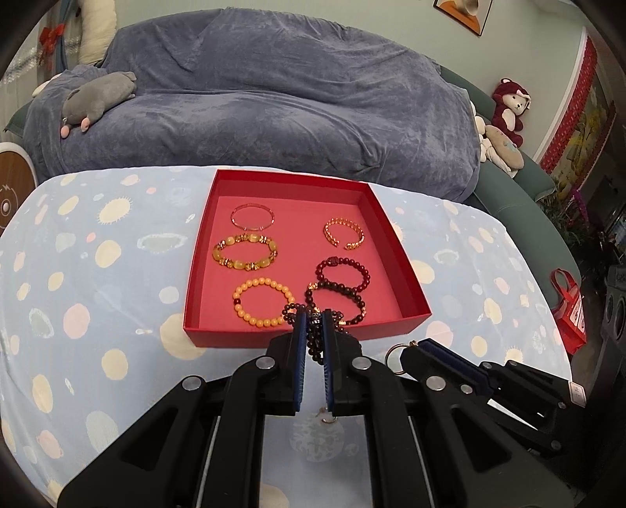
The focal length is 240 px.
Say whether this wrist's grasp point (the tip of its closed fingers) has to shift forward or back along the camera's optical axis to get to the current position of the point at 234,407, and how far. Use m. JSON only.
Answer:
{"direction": "back", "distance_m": 0.075}

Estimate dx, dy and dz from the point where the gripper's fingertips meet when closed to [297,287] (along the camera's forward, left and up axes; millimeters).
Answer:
(147, 18, -4)

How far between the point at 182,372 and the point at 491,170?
1626 mm

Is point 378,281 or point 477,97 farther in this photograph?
point 477,97

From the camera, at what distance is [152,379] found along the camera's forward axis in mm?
168

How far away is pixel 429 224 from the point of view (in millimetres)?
436

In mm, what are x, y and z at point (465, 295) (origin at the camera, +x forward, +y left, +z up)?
(331, -246, -68)

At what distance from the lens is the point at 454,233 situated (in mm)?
440

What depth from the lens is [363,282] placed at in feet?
0.974

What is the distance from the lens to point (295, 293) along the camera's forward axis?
27.1cm

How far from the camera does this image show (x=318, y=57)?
90.2 cm

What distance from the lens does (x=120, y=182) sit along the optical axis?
1.065ft

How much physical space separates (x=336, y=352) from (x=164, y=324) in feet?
0.675

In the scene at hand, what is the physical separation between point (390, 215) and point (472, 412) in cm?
40.2

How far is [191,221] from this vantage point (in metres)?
0.306

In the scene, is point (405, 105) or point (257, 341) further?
point (405, 105)

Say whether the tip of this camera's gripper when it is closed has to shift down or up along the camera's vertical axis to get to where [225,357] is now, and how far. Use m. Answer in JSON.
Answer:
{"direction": "down", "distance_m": 0.065}

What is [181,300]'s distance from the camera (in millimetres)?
230

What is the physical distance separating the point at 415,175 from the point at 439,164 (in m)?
0.149

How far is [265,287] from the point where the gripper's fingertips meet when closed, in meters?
0.146

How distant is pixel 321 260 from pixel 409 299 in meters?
0.121

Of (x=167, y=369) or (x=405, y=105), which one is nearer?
(x=167, y=369)

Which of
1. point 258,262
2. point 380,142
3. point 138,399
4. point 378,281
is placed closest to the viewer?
point 138,399

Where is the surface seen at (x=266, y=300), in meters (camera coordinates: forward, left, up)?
(0.256, 0.052, -0.051)

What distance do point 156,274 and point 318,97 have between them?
1093mm

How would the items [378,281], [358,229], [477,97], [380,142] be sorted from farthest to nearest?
[477,97], [380,142], [358,229], [378,281]

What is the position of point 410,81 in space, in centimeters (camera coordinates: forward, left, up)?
(102.6, -55.1, 97.9)
